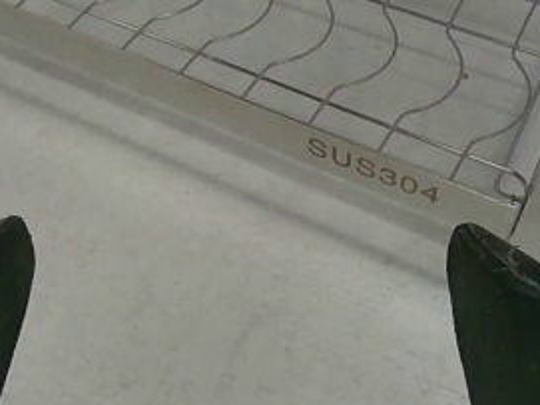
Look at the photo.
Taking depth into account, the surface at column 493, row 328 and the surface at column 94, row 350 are 29.0 cm apart.
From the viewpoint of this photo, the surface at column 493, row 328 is 12.2 cm away.
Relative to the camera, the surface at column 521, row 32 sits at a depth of 48.0 cm.
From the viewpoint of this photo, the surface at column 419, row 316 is 38.5 cm away.
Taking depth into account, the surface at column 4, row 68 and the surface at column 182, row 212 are 16.2 cm apart.
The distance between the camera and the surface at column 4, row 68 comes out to 48.6 cm.
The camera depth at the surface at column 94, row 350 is 38.2 cm.
